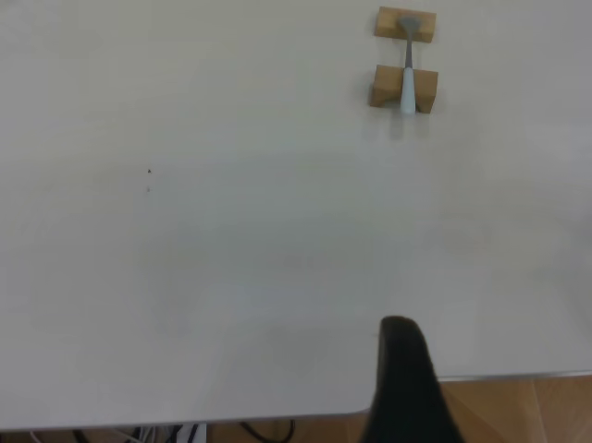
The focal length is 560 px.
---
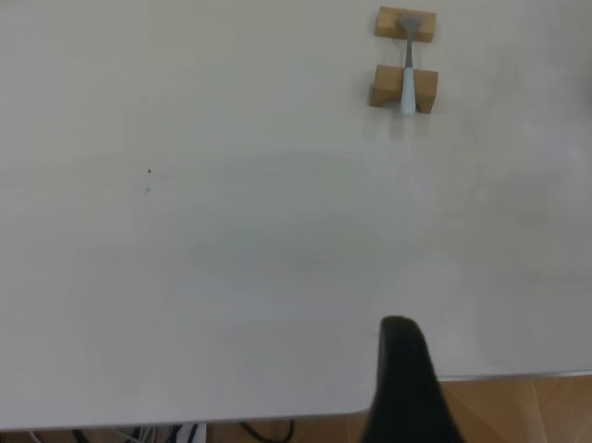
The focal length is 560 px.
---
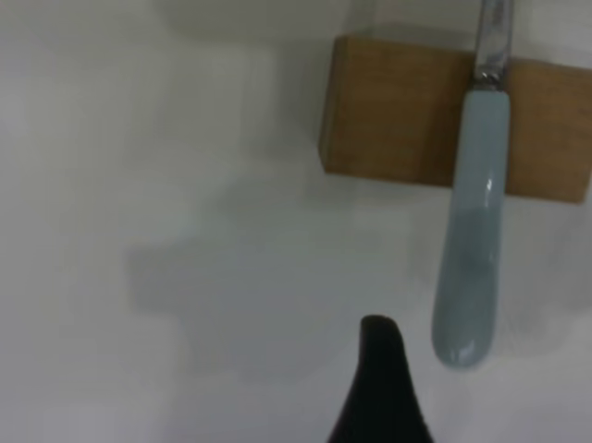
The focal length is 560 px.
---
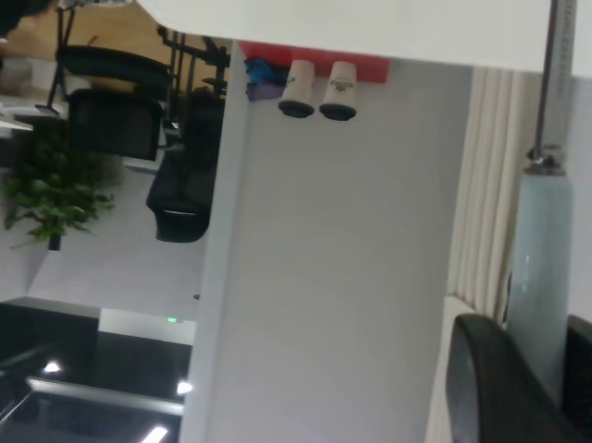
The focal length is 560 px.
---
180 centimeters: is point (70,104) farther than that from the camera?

Yes.

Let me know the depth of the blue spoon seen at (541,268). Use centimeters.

11.0 centimeters.

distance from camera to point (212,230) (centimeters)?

162.3 centimeters.

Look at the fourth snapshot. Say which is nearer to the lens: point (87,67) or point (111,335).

Point (87,67).

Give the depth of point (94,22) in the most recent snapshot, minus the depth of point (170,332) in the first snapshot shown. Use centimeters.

258.9 centimeters.

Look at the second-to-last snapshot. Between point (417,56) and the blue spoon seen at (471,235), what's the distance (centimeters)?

4.5 centimeters.

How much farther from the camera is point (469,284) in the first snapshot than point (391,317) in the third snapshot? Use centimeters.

30.8 centimeters.

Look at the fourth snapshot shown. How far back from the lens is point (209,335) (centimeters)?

162.6 centimeters.

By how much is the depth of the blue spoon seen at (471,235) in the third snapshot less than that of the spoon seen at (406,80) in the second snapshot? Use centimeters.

41.6 centimeters.

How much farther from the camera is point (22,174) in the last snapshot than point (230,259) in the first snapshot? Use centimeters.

513.1 centimeters.

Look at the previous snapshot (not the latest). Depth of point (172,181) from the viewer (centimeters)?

16.4 centimeters.

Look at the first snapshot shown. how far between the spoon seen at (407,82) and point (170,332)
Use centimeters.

31.7 centimeters.

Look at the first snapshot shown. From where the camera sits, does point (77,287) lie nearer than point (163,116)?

Yes.

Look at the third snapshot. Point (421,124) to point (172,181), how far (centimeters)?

7.2 centimeters.

